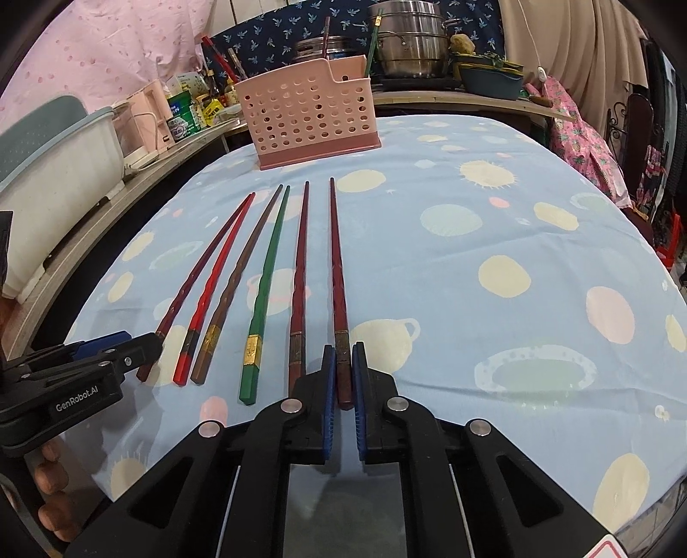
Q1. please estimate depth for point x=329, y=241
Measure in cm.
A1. Approximately 20.2 centimeters

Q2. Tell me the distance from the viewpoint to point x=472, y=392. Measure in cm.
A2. Approximately 10.5 centimeters

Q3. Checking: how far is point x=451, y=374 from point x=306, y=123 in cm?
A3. Approximately 34.9 centimeters

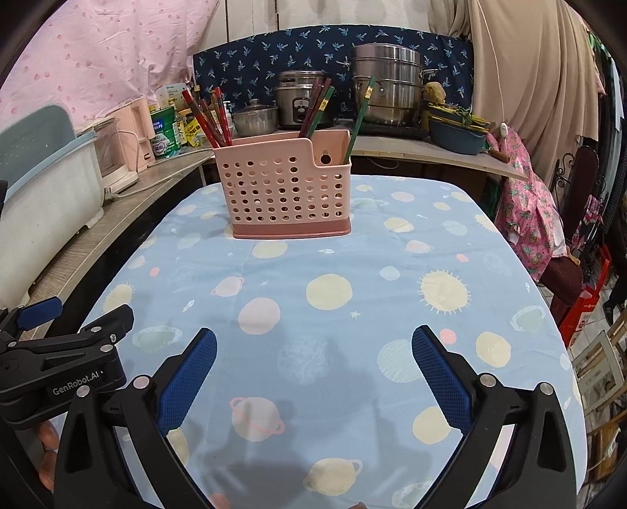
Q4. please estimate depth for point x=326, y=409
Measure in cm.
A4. Approximately 17.7 centimeters

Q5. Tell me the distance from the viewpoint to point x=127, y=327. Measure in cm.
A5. Approximately 12.8 centimeters

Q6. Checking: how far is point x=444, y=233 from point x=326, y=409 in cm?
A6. Approximately 31.3 centimeters

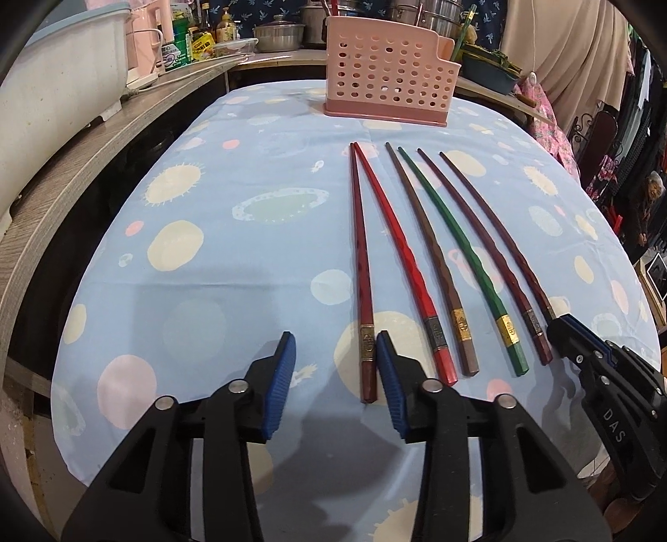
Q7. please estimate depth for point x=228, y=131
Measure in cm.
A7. Approximately 27.2 centimeters

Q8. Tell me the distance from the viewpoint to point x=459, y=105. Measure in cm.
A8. Approximately 42.8 centimeters

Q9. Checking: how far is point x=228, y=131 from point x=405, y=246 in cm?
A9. Approximately 26.4 centimeters

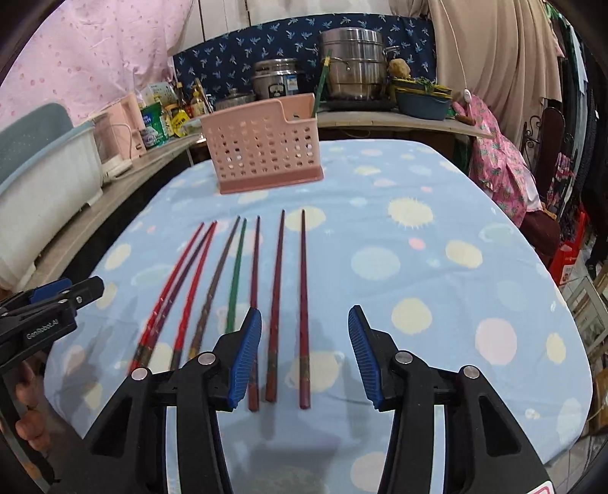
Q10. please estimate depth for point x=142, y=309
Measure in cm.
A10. Approximately 21.9 centimeters

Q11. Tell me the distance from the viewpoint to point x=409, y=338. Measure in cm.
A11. Approximately 16.5 centimeters

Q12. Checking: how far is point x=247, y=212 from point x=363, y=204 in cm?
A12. Approximately 16.6 centimeters

